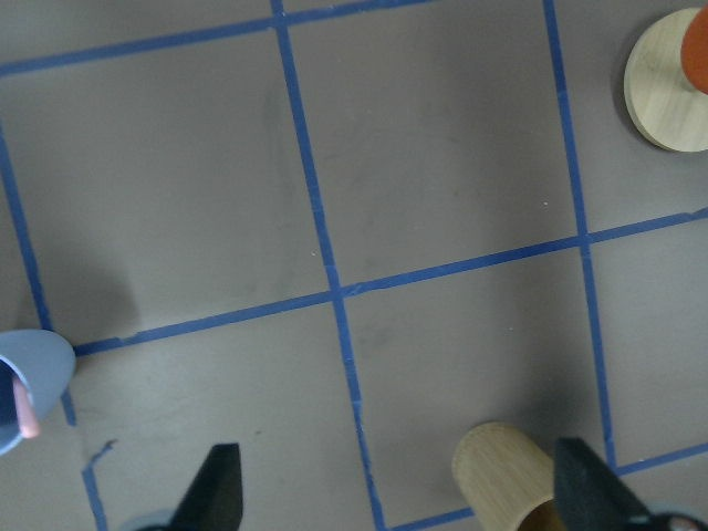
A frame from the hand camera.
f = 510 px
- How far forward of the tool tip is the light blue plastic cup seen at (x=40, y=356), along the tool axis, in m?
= 0.212
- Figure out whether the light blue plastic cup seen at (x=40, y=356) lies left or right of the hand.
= left
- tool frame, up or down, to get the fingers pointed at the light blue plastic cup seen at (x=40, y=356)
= down
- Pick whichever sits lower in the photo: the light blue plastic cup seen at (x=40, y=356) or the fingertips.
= the fingertips
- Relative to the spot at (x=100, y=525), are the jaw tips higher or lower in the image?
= higher
